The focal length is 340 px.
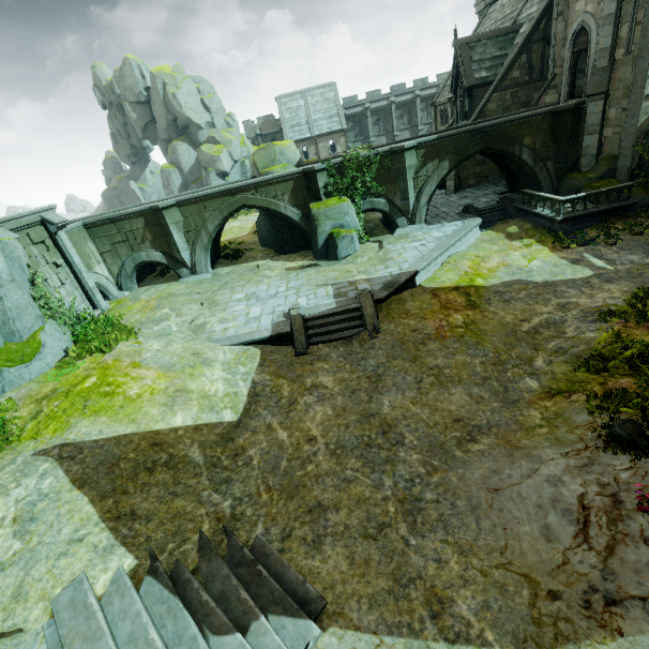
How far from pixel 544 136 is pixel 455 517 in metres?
21.8

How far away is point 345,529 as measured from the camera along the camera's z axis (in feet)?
24.9

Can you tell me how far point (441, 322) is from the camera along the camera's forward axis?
13430 mm

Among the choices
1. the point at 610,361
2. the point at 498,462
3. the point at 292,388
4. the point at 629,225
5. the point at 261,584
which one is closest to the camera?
the point at 261,584

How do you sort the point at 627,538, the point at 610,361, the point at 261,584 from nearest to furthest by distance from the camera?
the point at 627,538, the point at 261,584, the point at 610,361

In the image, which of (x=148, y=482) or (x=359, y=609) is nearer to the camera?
(x=359, y=609)

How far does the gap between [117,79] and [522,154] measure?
179 feet

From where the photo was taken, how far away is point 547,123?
1927cm

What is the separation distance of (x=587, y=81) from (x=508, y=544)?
25.0 m

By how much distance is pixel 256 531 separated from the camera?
25.5ft

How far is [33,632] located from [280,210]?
759 inches

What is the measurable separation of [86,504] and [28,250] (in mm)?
14275

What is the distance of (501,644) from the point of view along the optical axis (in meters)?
5.24

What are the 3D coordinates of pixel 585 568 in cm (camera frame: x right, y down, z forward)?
(425, 396, 561)

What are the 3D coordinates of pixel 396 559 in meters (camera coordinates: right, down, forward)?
(1.44, 4.67, 6.89)

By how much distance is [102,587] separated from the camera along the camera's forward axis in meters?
6.63

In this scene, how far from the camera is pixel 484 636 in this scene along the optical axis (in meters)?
5.39

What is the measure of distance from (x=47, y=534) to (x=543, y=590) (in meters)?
9.65

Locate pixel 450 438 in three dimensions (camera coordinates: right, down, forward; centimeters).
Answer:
(340, 307, 928)

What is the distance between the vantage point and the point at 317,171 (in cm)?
1953

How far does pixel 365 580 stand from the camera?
6633 mm

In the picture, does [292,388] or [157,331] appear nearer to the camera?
[292,388]

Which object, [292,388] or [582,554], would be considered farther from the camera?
[292,388]
